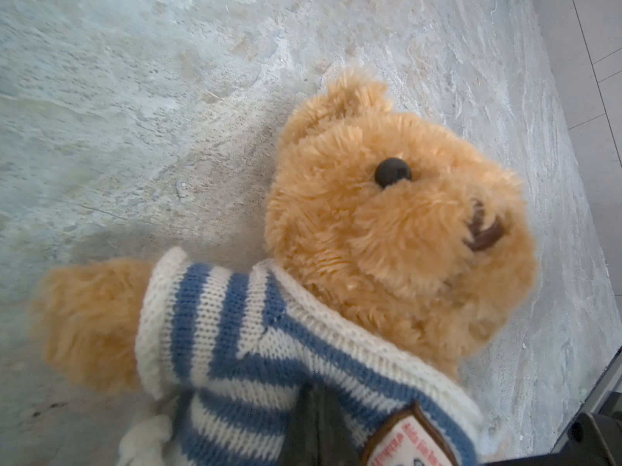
| Euclidean the sleeve @ column 165, row 318–the sweater @ column 239, row 335 (inches) | 0.9 |
| Euclidean the spot at pixel column 432, row 98–the spot at pixel column 505, row 72 (inches) | 8.8 |
| Euclidean the spot at pixel column 558, row 27–the spot at pixel column 14, row 268 (inches) | 35.1 |
| Euclidean the spot at pixel column 252, row 145–the spot at pixel column 23, row 128 (inches) | 3.7 |
